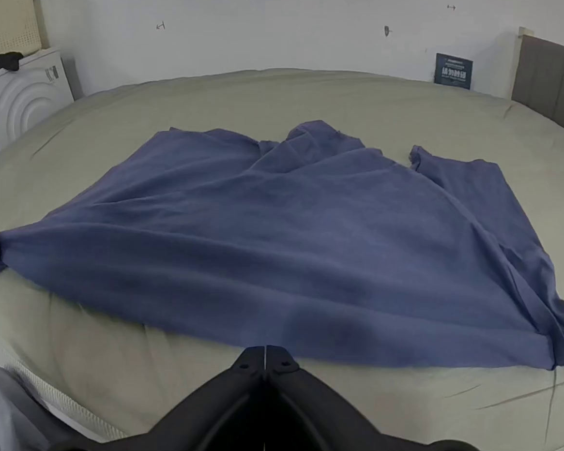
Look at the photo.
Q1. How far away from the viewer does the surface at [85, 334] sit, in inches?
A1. 7.8 in

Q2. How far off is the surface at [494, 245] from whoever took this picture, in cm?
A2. 23.7 cm

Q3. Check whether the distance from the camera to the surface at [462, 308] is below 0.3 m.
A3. Yes

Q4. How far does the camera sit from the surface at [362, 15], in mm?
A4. 854 mm

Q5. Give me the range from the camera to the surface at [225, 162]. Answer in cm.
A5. 36.7 cm

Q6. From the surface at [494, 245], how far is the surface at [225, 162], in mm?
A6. 346 mm

